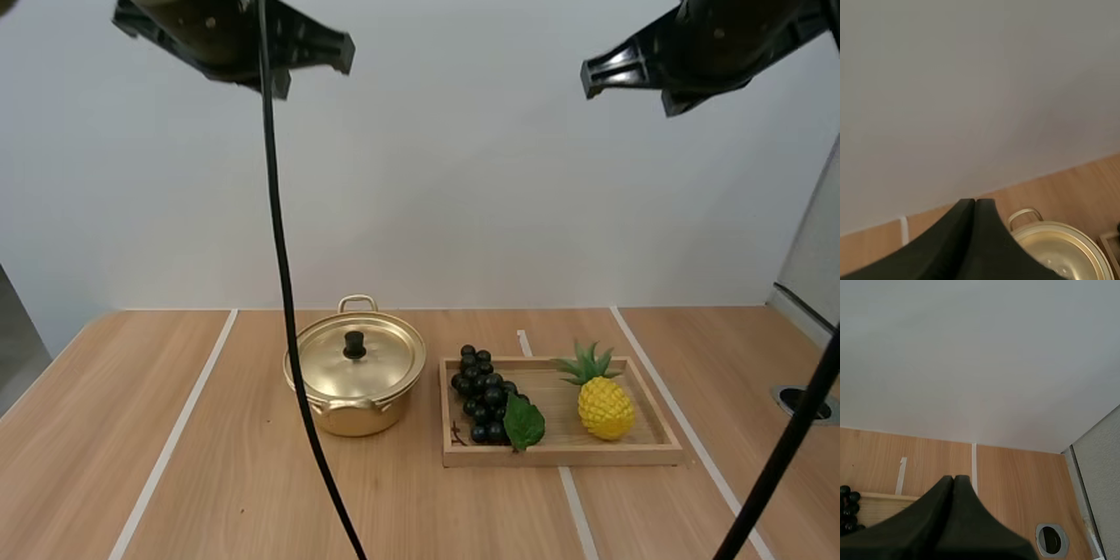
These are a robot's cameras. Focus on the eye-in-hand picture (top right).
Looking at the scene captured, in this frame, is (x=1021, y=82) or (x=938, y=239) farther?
(x=1021, y=82)

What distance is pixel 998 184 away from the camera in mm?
551

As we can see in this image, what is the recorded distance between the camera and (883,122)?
378 mm

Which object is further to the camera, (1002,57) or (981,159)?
(981,159)

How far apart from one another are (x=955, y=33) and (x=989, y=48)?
4.4cm

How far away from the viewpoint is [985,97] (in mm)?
382

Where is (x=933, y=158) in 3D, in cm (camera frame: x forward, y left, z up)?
(45.3, 7.0, -2.8)

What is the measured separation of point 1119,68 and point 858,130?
1.178ft

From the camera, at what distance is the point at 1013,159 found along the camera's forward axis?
0.500 metres

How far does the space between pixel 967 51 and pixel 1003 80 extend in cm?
6.5

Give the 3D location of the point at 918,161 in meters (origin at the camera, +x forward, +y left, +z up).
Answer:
(0.451, 0.092, -0.033)

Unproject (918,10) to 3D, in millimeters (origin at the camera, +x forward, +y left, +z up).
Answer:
(281, 58, 123)

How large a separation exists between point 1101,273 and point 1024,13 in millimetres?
339

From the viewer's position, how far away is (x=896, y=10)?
0.277m

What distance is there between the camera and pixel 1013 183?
560 mm

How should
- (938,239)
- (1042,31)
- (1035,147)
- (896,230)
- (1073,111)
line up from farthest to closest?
1. (896,230)
2. (1035,147)
3. (1073,111)
4. (1042,31)
5. (938,239)

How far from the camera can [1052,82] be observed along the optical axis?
387 mm

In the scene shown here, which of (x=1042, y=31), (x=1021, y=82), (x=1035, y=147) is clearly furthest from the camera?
(x=1035, y=147)

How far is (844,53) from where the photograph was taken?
0.983 feet

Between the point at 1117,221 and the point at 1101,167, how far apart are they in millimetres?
113

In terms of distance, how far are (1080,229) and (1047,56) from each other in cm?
30.2

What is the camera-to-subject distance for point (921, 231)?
541mm
